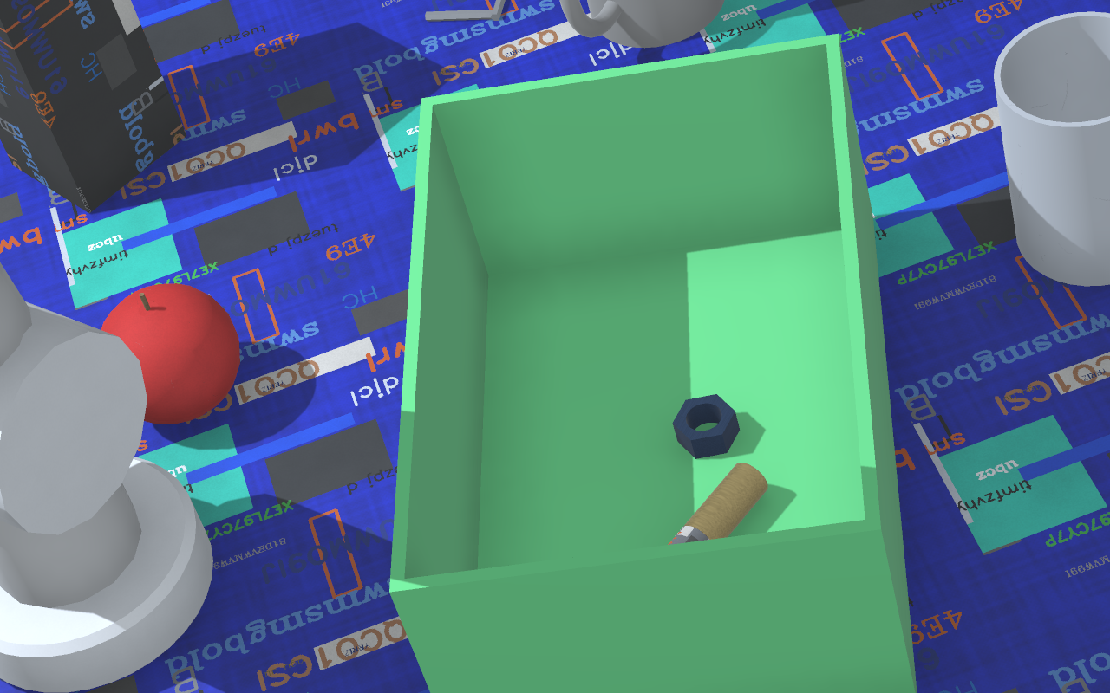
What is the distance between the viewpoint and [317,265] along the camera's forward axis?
4.928 ft

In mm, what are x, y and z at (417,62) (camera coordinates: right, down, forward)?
(-75, -155, 1596)

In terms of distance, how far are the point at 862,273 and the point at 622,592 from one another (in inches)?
7.61

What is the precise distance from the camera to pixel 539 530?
134.3 cm

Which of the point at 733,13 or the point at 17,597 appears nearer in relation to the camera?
the point at 17,597

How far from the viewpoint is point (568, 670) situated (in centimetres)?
121.8

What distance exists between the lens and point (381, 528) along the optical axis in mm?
1369

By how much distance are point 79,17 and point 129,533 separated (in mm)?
310

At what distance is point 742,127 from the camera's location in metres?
1.39

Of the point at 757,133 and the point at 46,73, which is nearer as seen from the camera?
the point at 757,133

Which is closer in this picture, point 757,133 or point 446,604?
point 446,604

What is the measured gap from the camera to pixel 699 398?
4.460 ft

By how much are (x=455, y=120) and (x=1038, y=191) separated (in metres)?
0.28

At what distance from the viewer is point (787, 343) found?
1390mm

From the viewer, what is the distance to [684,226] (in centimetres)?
143.9

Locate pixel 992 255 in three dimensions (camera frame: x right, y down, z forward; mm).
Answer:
(211, -44, 1405)

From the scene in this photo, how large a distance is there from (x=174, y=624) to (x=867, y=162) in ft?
1.37

